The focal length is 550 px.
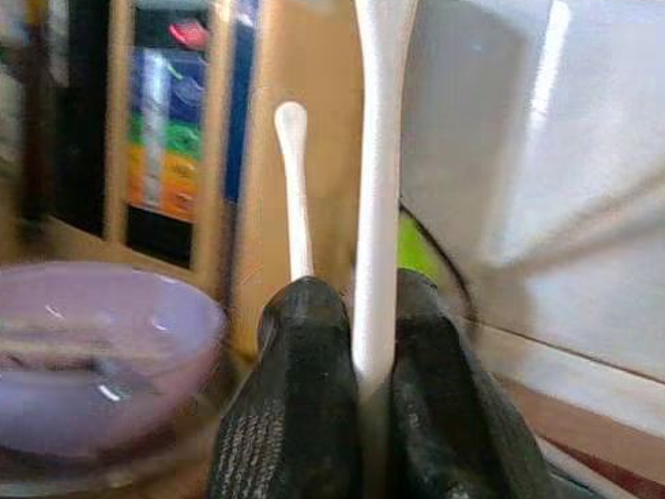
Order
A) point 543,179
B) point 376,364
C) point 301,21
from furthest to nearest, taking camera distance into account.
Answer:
1. point 543,179
2. point 301,21
3. point 376,364

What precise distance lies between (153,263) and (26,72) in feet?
0.610

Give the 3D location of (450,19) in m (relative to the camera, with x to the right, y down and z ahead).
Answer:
(0.090, -0.175, 0.421)

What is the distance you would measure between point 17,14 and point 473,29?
343mm

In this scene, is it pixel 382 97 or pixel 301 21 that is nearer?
pixel 382 97

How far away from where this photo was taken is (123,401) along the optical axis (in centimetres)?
23.0

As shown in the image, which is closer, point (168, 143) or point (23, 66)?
point (168, 143)

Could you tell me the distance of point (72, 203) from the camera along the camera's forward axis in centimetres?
40.8

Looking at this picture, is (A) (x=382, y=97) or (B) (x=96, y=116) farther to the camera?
(B) (x=96, y=116)

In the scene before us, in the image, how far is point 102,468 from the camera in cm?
23.9

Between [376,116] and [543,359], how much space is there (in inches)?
15.07

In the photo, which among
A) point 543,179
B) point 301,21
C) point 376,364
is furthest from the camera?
point 543,179

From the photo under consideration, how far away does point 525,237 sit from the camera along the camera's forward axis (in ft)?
1.341

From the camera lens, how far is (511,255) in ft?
1.360

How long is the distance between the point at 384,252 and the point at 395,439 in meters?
0.024

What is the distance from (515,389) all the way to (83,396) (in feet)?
1.013

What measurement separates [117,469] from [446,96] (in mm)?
344

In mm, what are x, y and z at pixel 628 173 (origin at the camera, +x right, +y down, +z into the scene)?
(198, -50, 372)

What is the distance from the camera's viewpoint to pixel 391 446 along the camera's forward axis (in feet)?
0.210

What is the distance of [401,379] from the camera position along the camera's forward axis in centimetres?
6.4

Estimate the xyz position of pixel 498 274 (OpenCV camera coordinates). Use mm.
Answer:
(126, 19, 420)

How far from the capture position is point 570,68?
0.386 m

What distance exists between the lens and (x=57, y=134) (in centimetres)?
41.0
